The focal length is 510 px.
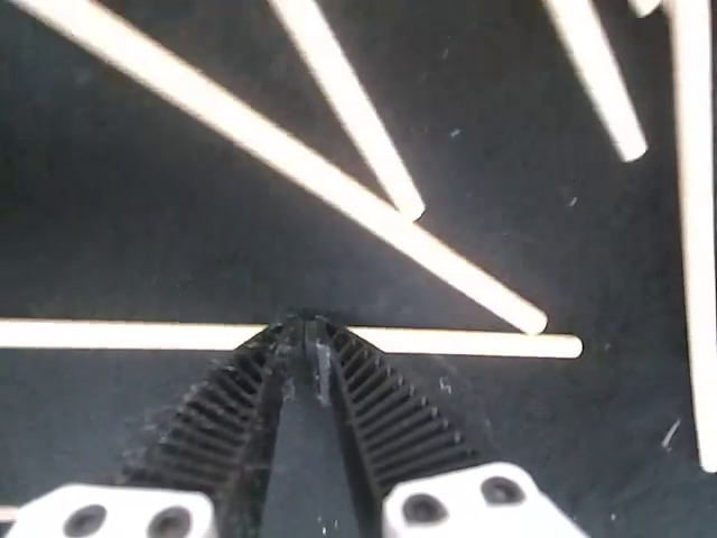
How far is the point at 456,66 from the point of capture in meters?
0.100

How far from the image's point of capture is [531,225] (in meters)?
0.113

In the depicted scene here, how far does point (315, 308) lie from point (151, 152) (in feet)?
0.158

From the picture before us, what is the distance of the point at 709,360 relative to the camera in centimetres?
12.9

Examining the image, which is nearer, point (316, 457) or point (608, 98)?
point (608, 98)

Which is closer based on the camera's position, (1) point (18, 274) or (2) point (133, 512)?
(2) point (133, 512)

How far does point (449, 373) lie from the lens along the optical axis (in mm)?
127

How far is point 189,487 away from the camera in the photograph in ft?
0.259

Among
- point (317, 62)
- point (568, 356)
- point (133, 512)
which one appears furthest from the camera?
point (568, 356)

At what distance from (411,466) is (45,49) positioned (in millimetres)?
100

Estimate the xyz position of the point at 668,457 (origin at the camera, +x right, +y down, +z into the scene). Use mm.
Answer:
(87, 54, 141)

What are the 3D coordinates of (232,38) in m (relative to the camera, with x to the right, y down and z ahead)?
(-0.022, -0.042, 0.096)

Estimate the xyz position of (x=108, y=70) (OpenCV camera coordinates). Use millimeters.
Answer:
(-46, -36, 97)

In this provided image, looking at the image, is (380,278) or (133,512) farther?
(380,278)

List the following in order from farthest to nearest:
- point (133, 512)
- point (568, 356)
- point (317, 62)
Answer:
point (568, 356)
point (317, 62)
point (133, 512)

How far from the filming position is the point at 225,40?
0.314 feet

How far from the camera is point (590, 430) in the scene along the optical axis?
5.36 inches

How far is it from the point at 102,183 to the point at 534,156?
90mm

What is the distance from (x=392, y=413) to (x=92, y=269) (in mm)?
72

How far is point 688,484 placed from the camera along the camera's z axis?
0.477ft

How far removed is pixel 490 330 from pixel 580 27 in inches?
2.64

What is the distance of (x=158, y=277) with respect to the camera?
113 mm

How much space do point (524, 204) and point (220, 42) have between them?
0.070 m
